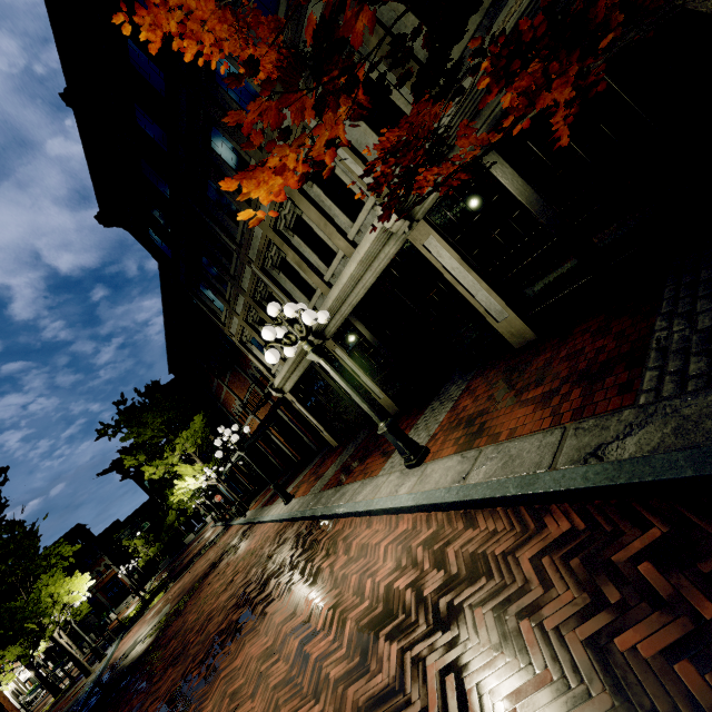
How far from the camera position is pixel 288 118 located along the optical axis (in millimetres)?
7055

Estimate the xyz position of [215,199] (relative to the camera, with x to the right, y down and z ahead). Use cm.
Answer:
(-410, -455, 1036)

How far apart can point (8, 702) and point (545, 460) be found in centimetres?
2916

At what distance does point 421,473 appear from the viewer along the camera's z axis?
18.3ft

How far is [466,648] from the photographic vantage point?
265cm

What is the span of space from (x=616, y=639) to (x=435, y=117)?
4.00m

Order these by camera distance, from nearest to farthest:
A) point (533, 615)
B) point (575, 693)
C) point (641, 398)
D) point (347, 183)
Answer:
point (575, 693) < point (533, 615) < point (641, 398) < point (347, 183)

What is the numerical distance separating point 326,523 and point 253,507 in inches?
598

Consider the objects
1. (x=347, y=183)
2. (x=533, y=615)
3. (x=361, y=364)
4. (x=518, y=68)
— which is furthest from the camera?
(x=361, y=364)

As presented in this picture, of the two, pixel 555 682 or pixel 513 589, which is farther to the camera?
pixel 513 589

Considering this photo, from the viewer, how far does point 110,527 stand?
183ft

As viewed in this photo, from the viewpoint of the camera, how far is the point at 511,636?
246 cm

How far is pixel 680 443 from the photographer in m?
2.46

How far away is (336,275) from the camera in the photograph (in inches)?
357

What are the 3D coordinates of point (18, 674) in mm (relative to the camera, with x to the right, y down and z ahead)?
(-31773, 29993, 33500)

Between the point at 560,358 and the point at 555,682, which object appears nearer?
the point at 555,682

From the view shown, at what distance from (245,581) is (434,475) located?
23.2 ft

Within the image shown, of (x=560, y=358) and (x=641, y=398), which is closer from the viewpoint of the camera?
(x=641, y=398)

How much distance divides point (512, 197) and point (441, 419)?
4029 millimetres

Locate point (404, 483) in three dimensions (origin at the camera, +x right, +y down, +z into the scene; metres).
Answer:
(0.78, 2.06, 5.77)

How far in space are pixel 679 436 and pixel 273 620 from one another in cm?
621

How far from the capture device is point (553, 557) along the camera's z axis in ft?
8.84

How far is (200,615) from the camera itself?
10.0m
